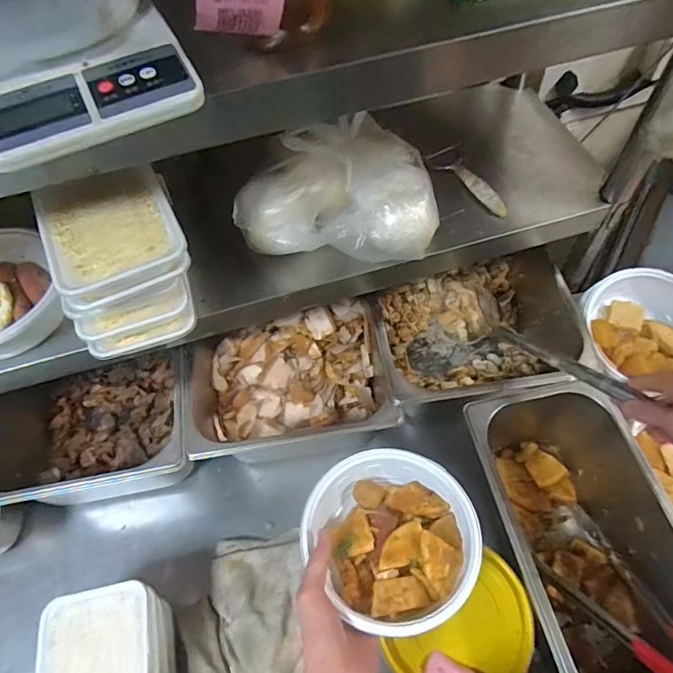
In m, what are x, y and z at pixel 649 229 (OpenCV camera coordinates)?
(0.689, -0.236, 1.099)

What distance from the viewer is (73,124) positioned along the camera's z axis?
0.338 metres

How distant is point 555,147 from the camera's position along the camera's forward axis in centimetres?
70.1

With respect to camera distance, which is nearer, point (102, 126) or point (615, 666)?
point (102, 126)

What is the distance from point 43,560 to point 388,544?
52.0 centimetres

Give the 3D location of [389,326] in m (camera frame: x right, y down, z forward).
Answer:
(0.085, -0.016, 0.805)

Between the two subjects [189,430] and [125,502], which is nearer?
[189,430]

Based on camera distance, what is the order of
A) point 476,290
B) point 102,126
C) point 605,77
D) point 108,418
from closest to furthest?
point 102,126
point 476,290
point 108,418
point 605,77

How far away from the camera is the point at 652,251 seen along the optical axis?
1125 mm

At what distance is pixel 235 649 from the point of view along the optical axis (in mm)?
562

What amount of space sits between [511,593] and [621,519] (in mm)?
172

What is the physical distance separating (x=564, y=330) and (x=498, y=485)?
272mm

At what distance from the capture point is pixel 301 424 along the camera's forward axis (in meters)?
0.699

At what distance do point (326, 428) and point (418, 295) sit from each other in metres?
0.273

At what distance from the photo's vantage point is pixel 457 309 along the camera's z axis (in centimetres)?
66.8

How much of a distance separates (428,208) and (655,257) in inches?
33.52

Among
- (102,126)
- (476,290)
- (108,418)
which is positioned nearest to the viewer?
(102,126)

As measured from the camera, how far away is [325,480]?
52.2cm

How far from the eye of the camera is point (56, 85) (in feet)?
1.164

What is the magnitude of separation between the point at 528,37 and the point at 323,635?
89.5 cm

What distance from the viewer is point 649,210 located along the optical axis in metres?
1.078

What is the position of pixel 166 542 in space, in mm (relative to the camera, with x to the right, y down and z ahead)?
(-231, 280, 680)

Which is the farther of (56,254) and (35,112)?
(56,254)
